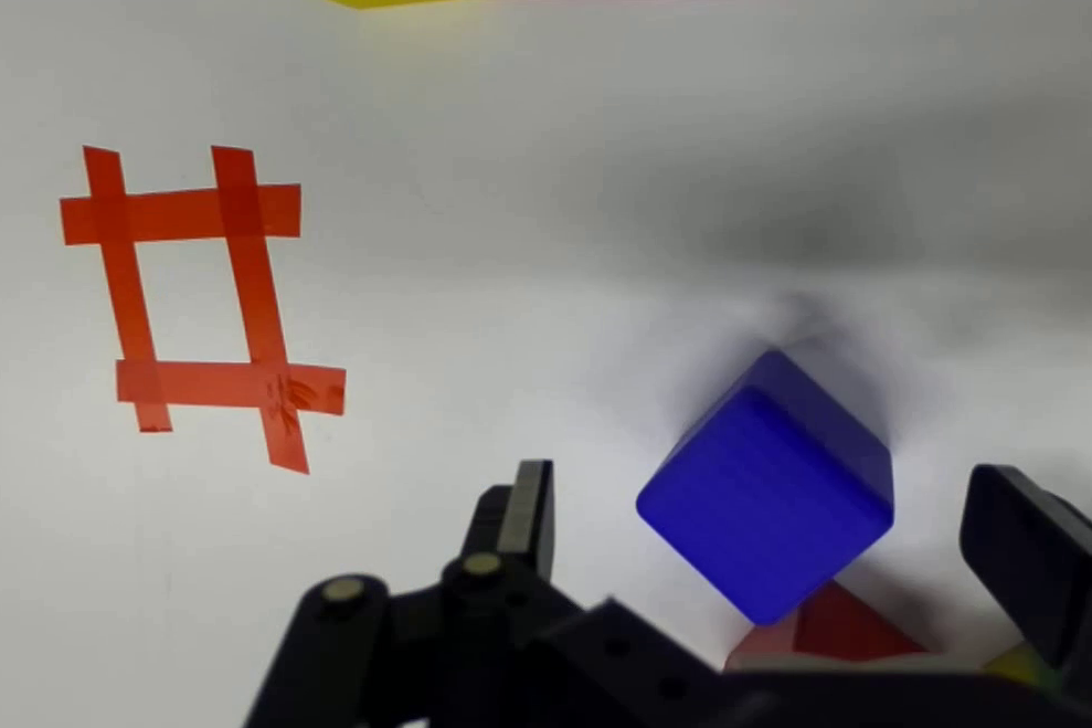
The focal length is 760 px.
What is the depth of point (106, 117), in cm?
28.9
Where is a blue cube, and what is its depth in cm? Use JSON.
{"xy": [765, 498], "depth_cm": 19.1}
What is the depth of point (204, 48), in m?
0.267
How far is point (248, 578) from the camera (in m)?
0.328
